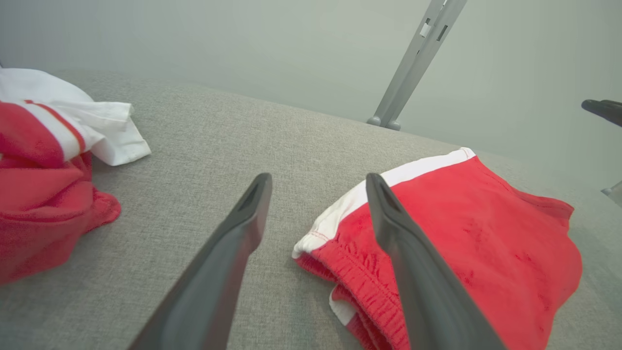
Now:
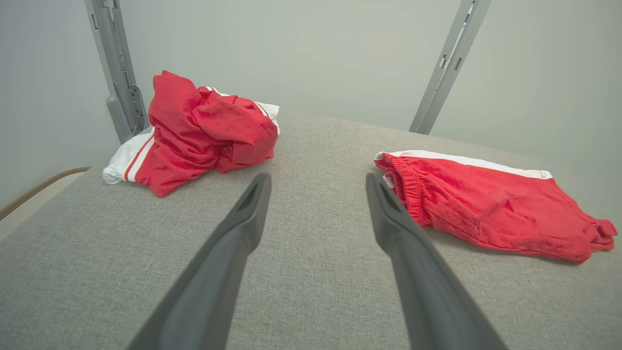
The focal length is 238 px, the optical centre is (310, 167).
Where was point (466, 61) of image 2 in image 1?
[451, 31]
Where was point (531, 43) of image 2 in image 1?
[528, 17]
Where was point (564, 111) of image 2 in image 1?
[544, 102]
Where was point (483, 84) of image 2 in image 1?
[466, 63]
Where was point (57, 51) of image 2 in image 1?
out of view
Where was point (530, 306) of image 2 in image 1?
out of view
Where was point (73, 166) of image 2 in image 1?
out of view
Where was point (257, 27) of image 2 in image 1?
out of view
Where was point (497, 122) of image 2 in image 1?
[473, 109]
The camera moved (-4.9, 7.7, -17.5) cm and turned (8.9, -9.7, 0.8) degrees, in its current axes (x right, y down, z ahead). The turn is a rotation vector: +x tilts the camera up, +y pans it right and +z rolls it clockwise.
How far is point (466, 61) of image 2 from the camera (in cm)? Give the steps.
Same point in image 1: (451, 31)
Lens distortion: small
With the camera's turn undone = (451, 31) rotated by (-8.9, 9.7, -0.8) degrees = (496, 61)
Parallax in x = 496 - 466 = 30 px
Pixels from centre = 496 - 310 = 186 px
Depth = (focal length · move right - pixels from centre · move ahead) / parallax = (238 · (-4.9) - 186 · (-17.5)) / 30 = (-1166.2 - (-3255)) / 30 = 2088.8 / 30 = 69.6 cm
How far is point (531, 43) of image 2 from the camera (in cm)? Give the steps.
Same point in image 1: (528, 17)
Lens distortion: too large to triangulate
Depth by eye ≈ 65.0 cm
